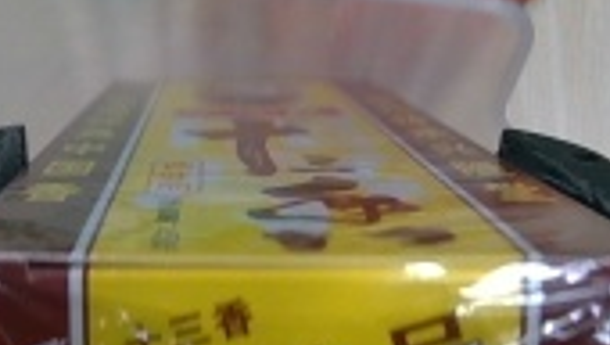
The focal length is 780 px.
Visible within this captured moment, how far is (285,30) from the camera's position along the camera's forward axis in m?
0.169

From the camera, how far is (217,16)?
16.6 cm

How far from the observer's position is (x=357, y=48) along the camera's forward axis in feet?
0.566

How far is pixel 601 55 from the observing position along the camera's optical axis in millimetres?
275

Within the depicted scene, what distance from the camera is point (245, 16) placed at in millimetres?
166

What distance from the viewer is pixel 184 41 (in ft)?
0.569

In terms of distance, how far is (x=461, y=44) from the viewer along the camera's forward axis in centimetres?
17.0

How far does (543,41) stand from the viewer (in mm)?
275

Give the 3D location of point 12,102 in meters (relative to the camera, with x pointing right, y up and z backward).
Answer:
(-0.070, 0.017, -0.178)

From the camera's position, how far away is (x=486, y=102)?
7.18 inches
